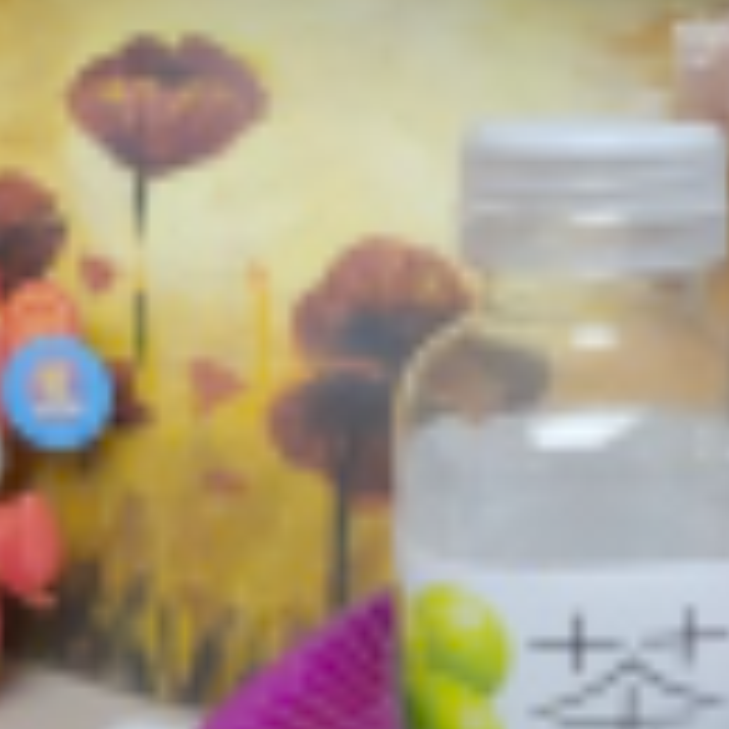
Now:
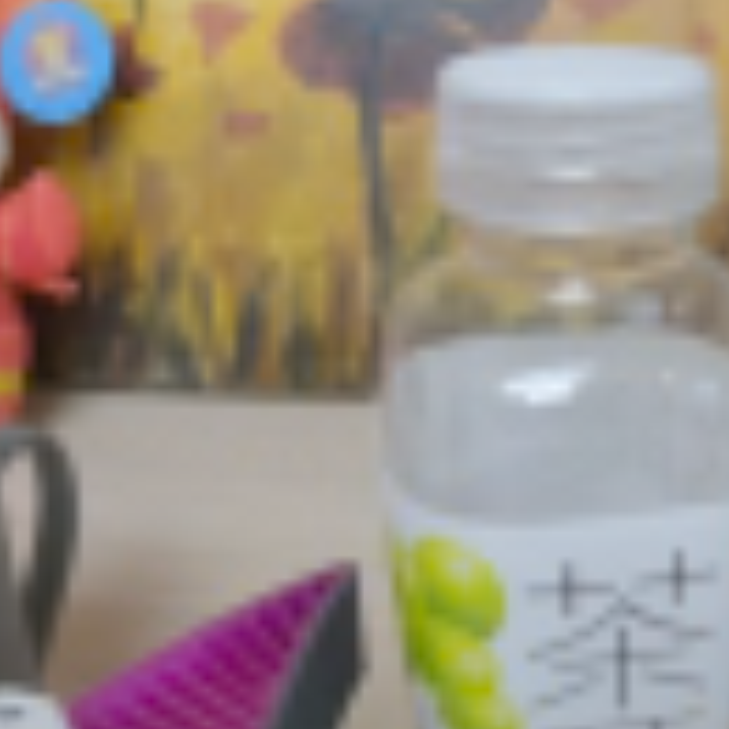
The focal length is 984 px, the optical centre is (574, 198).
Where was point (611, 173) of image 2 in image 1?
moved
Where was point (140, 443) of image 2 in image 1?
out of view
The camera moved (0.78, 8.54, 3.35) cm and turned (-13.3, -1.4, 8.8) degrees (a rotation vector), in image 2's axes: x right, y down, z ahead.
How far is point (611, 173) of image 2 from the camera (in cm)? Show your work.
Same point in image 1: it moved, so can't triangulate
Estimated depth ≈ 12.0 cm
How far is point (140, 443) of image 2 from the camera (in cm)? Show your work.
Same point in image 1: out of view, so can't triangulate
Estimated depth ≈ 38.9 cm
